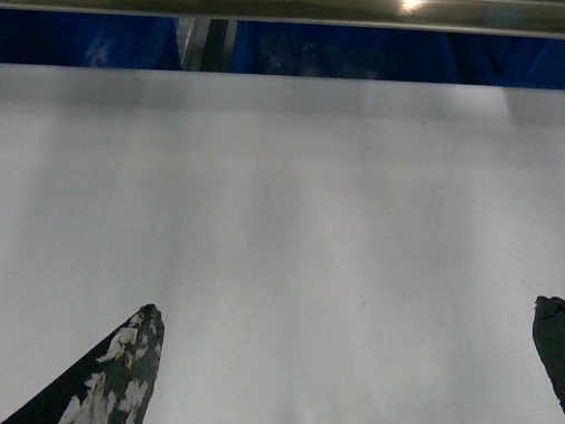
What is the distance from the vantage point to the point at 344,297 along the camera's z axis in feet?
0.829

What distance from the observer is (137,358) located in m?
0.086

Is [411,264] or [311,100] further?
[311,100]

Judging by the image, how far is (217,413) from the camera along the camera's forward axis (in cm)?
22.5

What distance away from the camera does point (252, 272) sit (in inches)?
10.17

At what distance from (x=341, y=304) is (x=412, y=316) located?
0.040 metres

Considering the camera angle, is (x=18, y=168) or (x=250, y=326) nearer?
(x=250, y=326)

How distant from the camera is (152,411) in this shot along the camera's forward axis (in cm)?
22.3

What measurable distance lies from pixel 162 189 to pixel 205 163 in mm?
31

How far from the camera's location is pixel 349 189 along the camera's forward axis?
0.930 feet

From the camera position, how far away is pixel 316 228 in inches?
10.67

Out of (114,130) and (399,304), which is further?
(114,130)

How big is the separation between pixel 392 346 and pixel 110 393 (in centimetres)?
19.0

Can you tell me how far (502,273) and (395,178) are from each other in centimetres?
8.7

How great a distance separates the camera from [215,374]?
23.4cm

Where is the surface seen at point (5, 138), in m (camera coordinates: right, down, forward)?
(-0.177, -0.047, 0.301)

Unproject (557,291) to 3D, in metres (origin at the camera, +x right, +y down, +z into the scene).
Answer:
(0.162, 0.047, 0.255)

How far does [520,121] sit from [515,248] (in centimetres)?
10.1

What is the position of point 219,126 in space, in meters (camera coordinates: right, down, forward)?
(-0.041, -0.057, 0.304)

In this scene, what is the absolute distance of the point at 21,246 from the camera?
26.7 centimetres

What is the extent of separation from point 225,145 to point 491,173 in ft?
0.577
